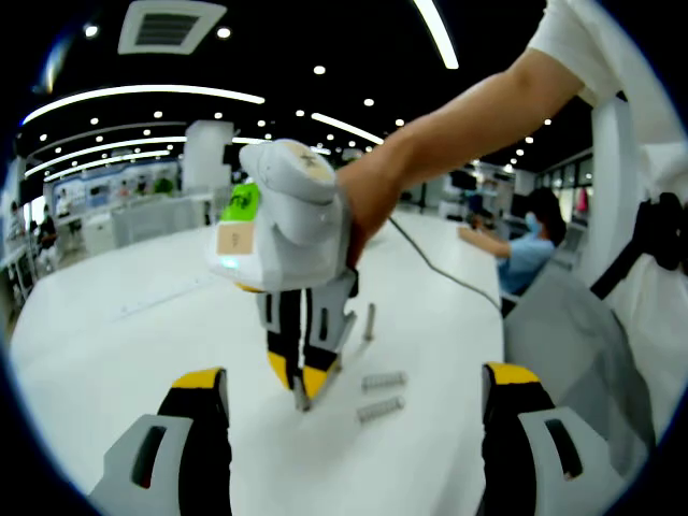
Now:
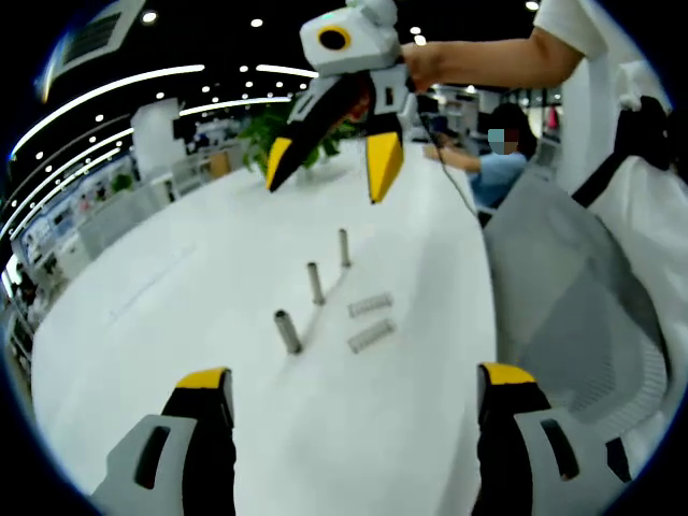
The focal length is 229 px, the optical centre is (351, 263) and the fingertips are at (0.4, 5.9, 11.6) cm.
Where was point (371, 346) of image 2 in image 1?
[378, 419]
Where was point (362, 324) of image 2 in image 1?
[374, 397]
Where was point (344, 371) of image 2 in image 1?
[348, 439]
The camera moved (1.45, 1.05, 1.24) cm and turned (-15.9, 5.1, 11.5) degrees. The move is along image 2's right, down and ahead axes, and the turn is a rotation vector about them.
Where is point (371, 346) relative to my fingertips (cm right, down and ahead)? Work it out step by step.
Match in image 1: (378, 419)
Lens distortion: too large to triangulate
Depth by eye ≈ 22.4 cm
Right of the camera ≈ 2.1 cm
Down from the camera ≈ 8.5 cm
Offset = (right, down, depth) - fingertips = (2.1, 8.5, 22.4) - (0.4, 5.9, 11.6) = (1.7, 2.6, 10.8) cm
Between the fingers? no
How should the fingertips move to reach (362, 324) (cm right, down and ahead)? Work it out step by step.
Match in image 1: (374, 397)
Lens distortion: too large to triangulate
Depth by eye ≈ 24.8 cm
Right of the camera ≈ 1.3 cm
Down from the camera ≈ 6.8 cm
Offset = (right, down, depth) - fingertips = (1.3, 6.8, 24.8) - (0.4, 5.9, 11.6) = (0.9, 0.9, 13.2) cm
Between the fingers? no
